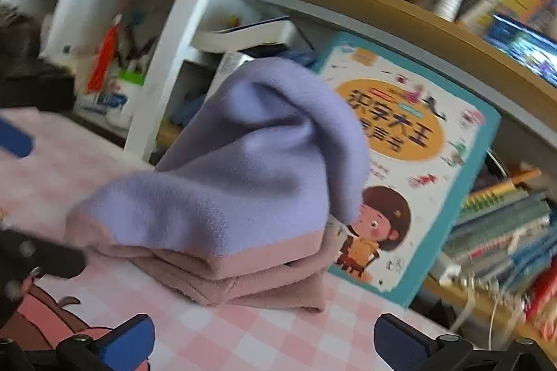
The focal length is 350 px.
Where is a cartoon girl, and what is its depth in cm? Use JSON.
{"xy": [383, 223], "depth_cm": 37.1}
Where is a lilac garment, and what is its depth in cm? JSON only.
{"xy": [275, 154], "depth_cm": 24.3}
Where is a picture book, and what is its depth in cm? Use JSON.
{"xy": [430, 131], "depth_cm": 36.5}
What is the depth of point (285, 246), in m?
0.241
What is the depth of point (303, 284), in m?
0.307
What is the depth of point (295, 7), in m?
0.467
